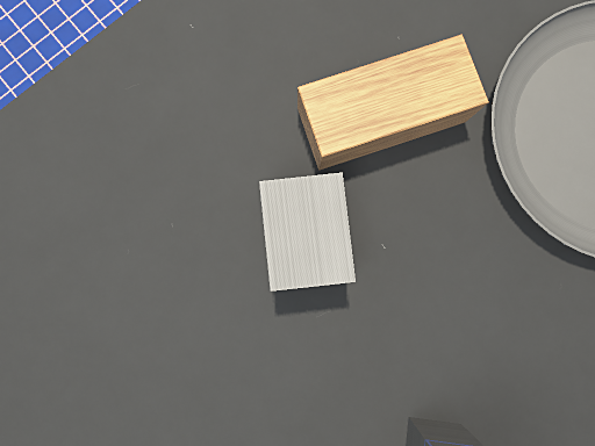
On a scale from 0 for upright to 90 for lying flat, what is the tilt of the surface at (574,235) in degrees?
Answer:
64°.
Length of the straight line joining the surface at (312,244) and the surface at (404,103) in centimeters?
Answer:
11.4 centimetres.
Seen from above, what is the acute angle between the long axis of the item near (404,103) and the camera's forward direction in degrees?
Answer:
71°.
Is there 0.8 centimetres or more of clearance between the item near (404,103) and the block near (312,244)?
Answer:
Yes.
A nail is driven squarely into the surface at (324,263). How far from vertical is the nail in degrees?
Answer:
0°.
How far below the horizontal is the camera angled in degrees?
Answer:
84°.
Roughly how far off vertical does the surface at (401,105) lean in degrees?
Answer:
90°.
